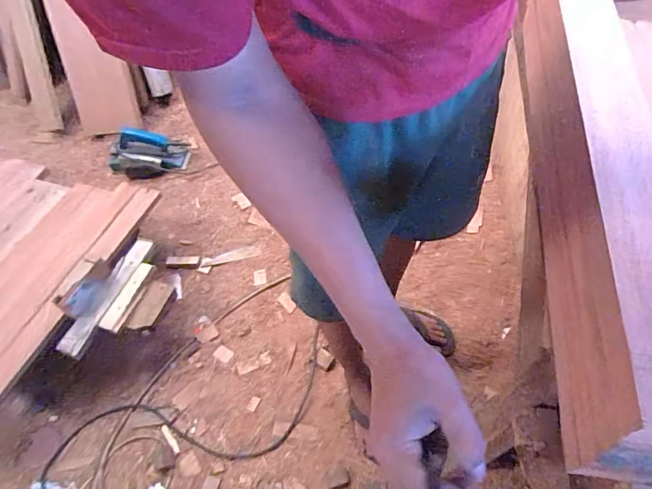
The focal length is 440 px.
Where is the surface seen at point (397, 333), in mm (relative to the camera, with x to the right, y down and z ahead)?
(57, 69, 332)

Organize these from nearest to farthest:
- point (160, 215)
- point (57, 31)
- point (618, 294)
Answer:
1. point (618, 294)
2. point (160, 215)
3. point (57, 31)

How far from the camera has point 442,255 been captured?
4.484ft

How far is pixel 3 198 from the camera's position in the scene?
4.601 ft

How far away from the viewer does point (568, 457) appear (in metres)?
0.348

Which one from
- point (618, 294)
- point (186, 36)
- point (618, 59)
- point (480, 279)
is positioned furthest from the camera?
point (480, 279)

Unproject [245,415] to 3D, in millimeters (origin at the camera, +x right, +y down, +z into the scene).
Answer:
(-202, 441, 1149)

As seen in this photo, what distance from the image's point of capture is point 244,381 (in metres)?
1.201

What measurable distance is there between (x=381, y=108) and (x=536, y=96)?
0.981 feet

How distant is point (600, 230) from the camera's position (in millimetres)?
345

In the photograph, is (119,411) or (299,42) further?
(119,411)

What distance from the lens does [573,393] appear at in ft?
1.175

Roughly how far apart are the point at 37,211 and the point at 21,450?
654 millimetres

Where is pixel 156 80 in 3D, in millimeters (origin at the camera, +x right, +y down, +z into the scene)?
(-708, -697, 1960)

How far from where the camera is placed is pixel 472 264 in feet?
4.370

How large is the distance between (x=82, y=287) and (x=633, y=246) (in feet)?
3.756

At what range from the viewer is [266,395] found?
3.826ft

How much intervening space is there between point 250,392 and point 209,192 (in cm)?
77.9

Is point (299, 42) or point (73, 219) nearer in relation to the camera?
point (299, 42)

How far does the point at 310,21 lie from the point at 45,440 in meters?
1.297

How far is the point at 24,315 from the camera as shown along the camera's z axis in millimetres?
1132

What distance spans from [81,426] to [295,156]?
118.6cm

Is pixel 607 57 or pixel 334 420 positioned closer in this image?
pixel 607 57
